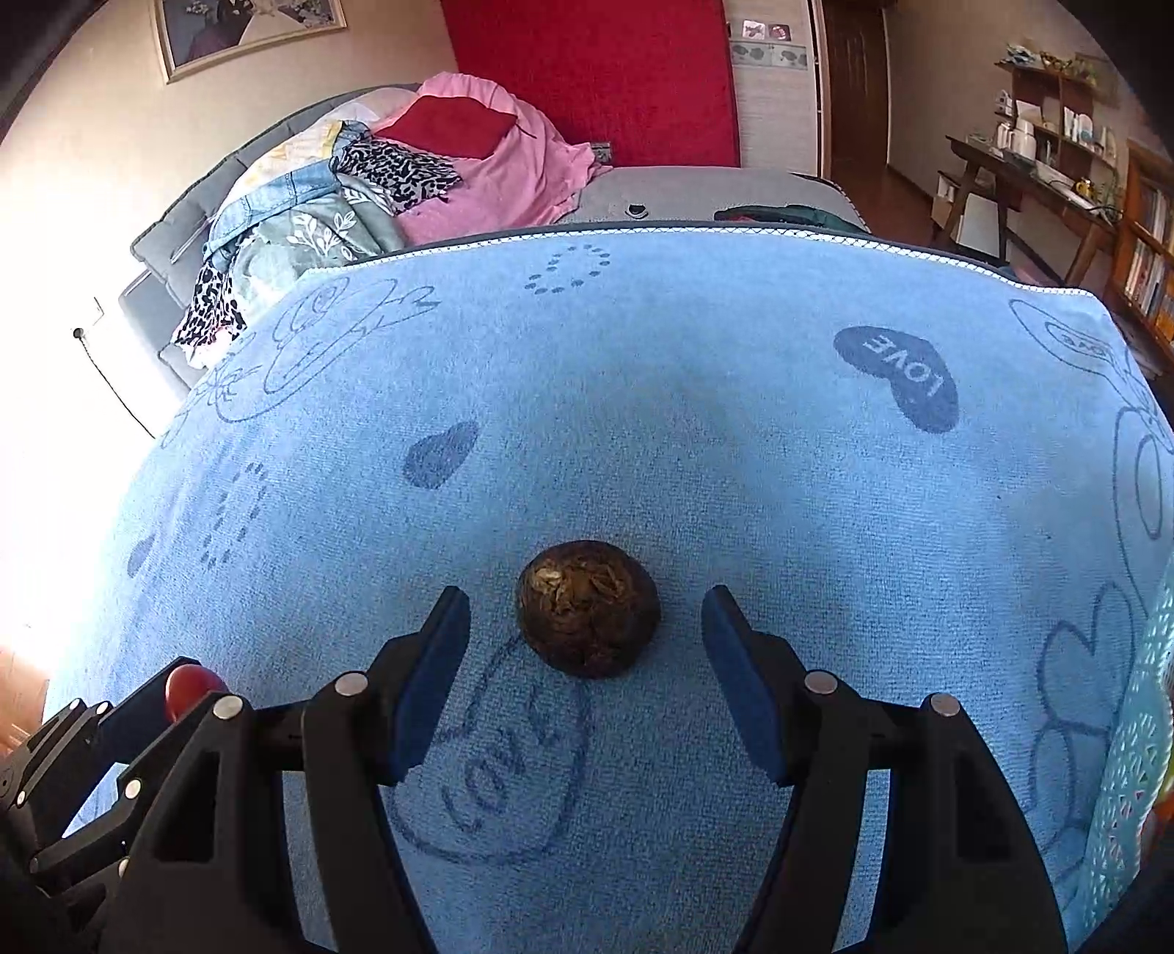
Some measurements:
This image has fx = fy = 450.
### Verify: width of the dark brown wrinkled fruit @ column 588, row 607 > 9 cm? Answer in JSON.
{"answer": false}

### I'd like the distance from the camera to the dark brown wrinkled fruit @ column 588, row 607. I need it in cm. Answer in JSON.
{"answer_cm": 11.5}

